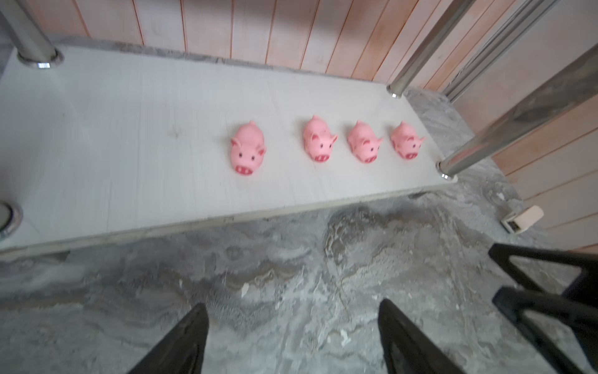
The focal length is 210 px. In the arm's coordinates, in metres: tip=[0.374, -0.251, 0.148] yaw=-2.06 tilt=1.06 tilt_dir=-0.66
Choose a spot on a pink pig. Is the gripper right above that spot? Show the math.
Pink pig: pixel (248, 151)
Spot straight below the gripper: (253, 321)
Offset right in the picture ~ -0.029 m
Offset up in the picture ~ 0.119 m
Picture right, in the arm's axes = (cos(yaw), sin(yaw)) = (cos(-2.06), sin(-2.06)) = (-0.470, -0.883)
Picture up, in the arm's axes = (-sin(yaw), cos(yaw)) = (0.883, -0.470)
Move = offset right * picture right + offset up * picture up = -0.029 * (-0.470, -0.883) + 0.119 * (0.883, -0.470) = (0.119, -0.030) m
Target = tip + move = (0.374, -0.251) + (0.119, -0.030) = (0.493, -0.281) m
Distance to move = sqrt(0.119**2 + (-0.030)**2) = 0.123 m
Lined up (within 0.02 m)? 0.123 >= 0.02, so no
